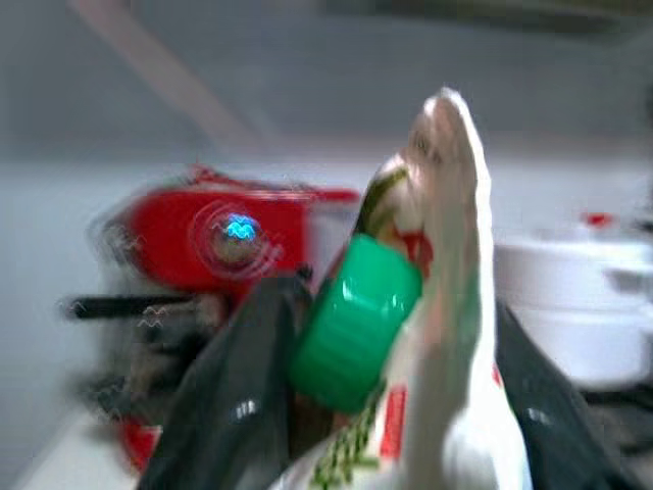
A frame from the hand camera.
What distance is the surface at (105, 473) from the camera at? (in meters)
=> 0.388 m
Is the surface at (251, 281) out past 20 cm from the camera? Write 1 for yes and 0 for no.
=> 1
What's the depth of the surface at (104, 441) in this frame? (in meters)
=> 0.439 m
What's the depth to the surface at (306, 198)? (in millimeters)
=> 410 mm
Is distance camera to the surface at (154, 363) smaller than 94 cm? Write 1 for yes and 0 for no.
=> 1
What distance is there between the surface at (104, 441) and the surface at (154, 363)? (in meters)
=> 0.112 m
